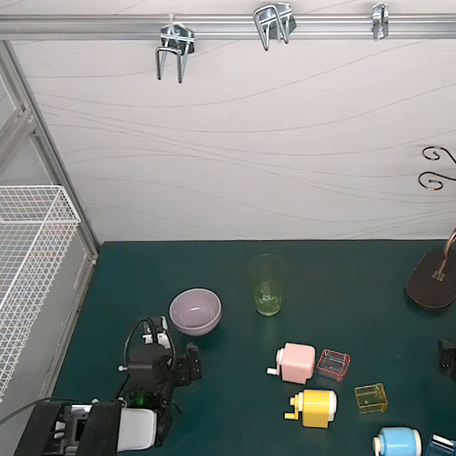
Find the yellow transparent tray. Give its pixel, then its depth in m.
(374, 396), 0.966 m
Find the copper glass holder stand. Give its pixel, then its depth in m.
(440, 276), 1.144 m
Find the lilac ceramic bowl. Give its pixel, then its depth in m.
(196, 311), 1.047 m
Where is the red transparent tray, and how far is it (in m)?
(335, 368), 0.995 m
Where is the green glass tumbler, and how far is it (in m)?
(268, 281), 1.002 m
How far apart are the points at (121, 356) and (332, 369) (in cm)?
45.1
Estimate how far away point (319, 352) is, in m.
0.995
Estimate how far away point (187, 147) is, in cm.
107.5
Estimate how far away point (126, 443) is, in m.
0.597
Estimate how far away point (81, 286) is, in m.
1.208
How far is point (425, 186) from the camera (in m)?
0.885
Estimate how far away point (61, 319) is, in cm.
112.4
